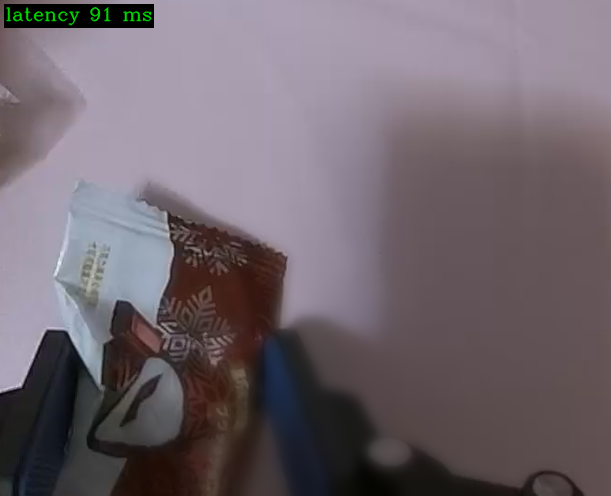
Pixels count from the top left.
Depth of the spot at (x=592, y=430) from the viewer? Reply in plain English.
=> Seen from the camera, the spot at (x=592, y=430) lies at a depth of 14.2 cm.
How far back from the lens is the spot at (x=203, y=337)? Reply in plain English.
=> Looking through the camera, the spot at (x=203, y=337) is about 11.5 cm away.
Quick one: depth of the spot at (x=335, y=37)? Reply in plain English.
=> Looking through the camera, the spot at (x=335, y=37) is about 15.6 cm away.
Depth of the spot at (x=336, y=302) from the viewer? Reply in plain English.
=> Relative to the camera, the spot at (x=336, y=302) sits at a depth of 13.7 cm.
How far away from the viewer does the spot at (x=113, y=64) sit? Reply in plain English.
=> From where the picture was taken, the spot at (x=113, y=64) is about 14.1 cm away.
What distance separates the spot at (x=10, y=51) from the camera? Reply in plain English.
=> Along the camera's viewing axis, the spot at (x=10, y=51) is 13.7 cm out.
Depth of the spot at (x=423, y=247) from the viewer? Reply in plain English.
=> In camera coordinates, the spot at (x=423, y=247) has a depth of 14.5 cm.
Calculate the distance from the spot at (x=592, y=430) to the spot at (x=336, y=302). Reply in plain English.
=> As the crow flies, the spot at (x=592, y=430) to the spot at (x=336, y=302) is 8.6 cm.
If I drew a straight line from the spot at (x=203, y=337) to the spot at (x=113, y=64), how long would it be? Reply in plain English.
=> The real-world distance between the spot at (x=203, y=337) and the spot at (x=113, y=64) is approximately 8.0 cm.
